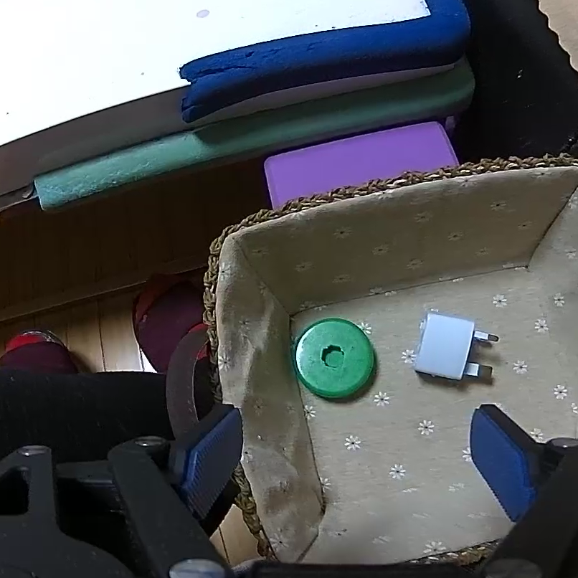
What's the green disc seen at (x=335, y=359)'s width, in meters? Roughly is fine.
0.05 m
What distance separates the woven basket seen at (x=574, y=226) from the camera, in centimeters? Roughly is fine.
30 cm
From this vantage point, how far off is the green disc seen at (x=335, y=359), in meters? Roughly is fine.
0.32 m
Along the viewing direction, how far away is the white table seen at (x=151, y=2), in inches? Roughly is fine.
14 in
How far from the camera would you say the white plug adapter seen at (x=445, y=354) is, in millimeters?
304 mm
